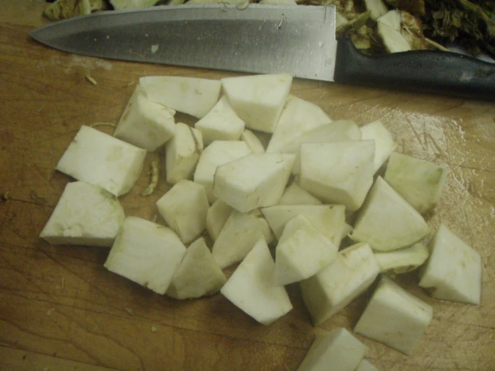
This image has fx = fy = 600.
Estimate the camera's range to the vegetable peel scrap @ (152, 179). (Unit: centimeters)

37.5

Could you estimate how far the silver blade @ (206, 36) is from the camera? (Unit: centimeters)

39.9

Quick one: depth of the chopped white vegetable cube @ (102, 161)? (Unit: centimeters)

36.6

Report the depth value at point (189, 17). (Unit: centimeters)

40.0

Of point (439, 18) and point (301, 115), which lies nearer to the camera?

point (301, 115)

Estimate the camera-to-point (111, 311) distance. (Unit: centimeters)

34.7

